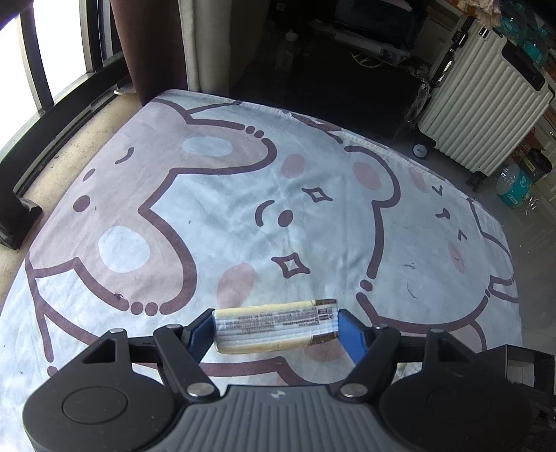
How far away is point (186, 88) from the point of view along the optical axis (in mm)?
360

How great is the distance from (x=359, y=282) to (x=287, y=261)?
0.077m

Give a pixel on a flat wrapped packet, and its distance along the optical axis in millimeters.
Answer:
(277, 326), 140 millimeters

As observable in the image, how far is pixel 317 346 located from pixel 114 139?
377 millimetres

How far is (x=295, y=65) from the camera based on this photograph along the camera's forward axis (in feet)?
1.780

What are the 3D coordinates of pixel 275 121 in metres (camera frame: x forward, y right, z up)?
(0.347, -0.003, 0.195)

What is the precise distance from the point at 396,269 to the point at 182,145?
30.4 centimetres

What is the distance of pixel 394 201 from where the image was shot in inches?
12.88

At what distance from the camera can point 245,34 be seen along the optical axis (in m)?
0.420

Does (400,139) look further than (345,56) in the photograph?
Yes

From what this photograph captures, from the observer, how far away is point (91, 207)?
23.8 cm

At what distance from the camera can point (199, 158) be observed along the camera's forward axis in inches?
11.57

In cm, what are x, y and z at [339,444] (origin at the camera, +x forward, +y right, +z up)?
(4.2, 1.3, -3.9)

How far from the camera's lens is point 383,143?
2.280ft

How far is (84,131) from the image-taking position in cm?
36.8

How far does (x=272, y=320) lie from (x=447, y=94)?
79.8 centimetres

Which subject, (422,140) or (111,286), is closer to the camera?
(111,286)

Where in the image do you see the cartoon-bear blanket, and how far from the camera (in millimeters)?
(243, 195), 278 millimeters

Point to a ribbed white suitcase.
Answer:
(483, 104)

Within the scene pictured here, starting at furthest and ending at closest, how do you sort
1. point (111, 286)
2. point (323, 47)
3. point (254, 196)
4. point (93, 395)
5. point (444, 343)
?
point (323, 47), point (254, 196), point (111, 286), point (444, 343), point (93, 395)
